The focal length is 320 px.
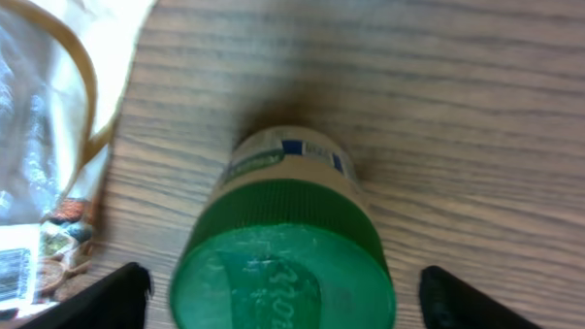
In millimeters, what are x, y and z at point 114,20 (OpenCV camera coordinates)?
(-74, -60, 129)

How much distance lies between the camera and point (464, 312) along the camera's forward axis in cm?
7.1

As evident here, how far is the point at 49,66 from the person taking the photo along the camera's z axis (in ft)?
0.407

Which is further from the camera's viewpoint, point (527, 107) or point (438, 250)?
point (438, 250)

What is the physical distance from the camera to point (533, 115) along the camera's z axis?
148 mm

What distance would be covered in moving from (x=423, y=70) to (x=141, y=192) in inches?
6.14

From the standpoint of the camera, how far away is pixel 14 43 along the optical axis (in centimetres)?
11.1

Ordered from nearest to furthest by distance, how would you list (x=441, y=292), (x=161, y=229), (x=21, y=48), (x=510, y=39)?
1. (x=441, y=292)
2. (x=21, y=48)
3. (x=510, y=39)
4. (x=161, y=229)

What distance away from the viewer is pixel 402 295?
197 millimetres

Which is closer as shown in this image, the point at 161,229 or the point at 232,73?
the point at 232,73

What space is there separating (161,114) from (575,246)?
237mm

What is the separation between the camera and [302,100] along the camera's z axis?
0.488 ft

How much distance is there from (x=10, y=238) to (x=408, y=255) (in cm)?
19.9

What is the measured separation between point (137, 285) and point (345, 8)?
0.417ft

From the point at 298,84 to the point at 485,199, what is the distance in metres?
0.117

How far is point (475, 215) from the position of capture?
6.75 inches

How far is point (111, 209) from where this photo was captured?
0.177 meters

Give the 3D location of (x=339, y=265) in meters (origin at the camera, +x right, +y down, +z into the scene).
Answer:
(0.012, 0.025, 0.079)

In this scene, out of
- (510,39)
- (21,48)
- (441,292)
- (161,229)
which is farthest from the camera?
(161,229)

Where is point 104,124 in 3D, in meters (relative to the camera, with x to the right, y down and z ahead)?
(-0.091, -0.019, 0.151)

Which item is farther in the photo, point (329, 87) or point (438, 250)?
point (438, 250)

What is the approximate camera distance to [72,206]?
150mm

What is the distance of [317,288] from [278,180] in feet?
0.105
